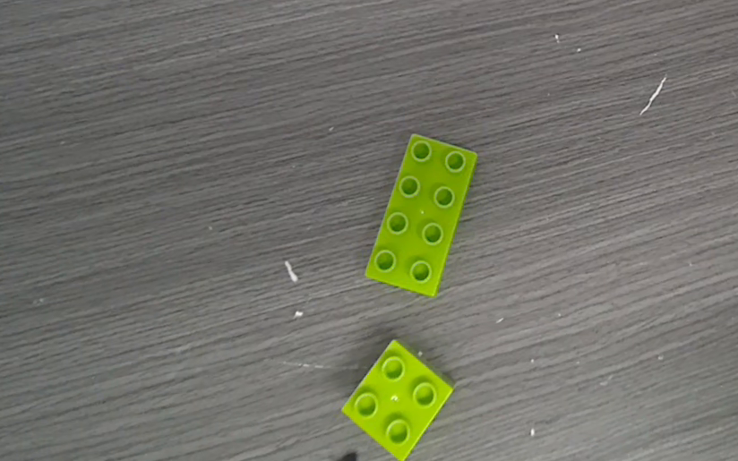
How much distance separates the camera from the spot at pixel (22, 340) (millimeters)? Format: JSON -> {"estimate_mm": 313}
Compared with the spot at pixel (38, 415), is the spot at pixel (589, 391) farther from the camera? Format: JSON -> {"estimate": false}
Distance of the spot at pixel (313, 30) from the lens (millimeters)? Format: JSON -> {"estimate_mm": 311}
200 millimeters: is the spot at pixel (488, 205) farther than that from the camera? Format: JSON -> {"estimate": true}
Work out how far the spot at pixel (552, 174) is from the camera's viewpoint. [millimeters] Format: JSON -> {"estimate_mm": 274}
Guess how far the spot at pixel (243, 380) is from the lens. [millimeters] Format: JSON -> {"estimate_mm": 290}
